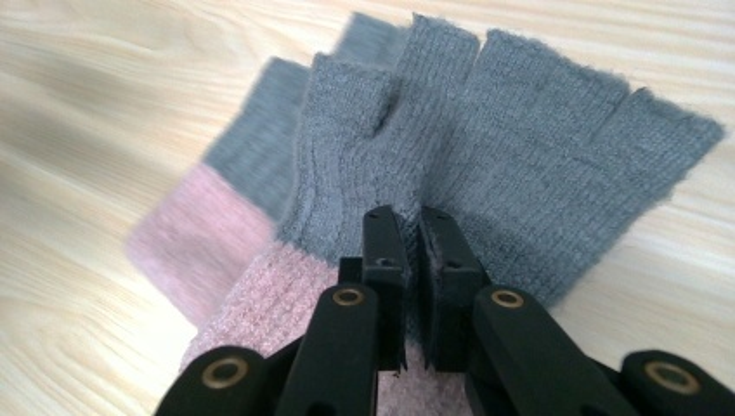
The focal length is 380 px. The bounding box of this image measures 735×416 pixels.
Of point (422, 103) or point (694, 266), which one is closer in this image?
point (422, 103)

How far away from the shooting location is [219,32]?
210mm

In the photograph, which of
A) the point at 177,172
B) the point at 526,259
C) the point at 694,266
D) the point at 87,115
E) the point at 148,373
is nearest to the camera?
the point at 526,259

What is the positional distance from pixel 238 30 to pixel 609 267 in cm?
21.2

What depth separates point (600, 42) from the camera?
0.524 ft

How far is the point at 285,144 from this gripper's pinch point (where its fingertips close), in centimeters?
8.0

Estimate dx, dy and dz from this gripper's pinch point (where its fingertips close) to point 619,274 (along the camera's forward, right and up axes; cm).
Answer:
(2.5, 8.4, -1.8)

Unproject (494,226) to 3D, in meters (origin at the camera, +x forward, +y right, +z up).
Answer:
(0.098, 0.033, -0.005)

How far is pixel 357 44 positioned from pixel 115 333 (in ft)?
0.59

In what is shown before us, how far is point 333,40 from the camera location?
0.627ft

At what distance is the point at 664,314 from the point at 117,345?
0.23m

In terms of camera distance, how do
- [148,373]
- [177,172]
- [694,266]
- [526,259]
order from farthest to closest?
[177,172]
[148,373]
[694,266]
[526,259]

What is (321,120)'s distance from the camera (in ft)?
0.36

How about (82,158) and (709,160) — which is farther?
(82,158)

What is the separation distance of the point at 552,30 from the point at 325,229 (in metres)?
0.14

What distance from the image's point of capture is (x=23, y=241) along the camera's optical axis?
0.20m

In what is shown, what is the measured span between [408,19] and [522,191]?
12.4cm

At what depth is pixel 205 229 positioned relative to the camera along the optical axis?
6.21 inches

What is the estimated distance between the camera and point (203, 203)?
162 mm

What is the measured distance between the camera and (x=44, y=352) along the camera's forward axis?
18.3 cm

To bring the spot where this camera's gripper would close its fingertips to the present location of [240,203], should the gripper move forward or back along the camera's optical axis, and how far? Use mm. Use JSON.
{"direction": "forward", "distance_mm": 48}

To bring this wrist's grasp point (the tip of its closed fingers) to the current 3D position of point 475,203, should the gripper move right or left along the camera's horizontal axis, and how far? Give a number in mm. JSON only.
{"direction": "right", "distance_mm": 20}

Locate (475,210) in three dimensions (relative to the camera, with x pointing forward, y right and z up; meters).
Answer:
(0.100, 0.029, -0.001)

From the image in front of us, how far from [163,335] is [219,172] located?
79 mm

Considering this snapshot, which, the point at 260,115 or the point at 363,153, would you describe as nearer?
the point at 363,153

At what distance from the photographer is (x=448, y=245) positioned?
75mm

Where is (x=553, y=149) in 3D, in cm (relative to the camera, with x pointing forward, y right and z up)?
(10.0, 5.0, 1.5)
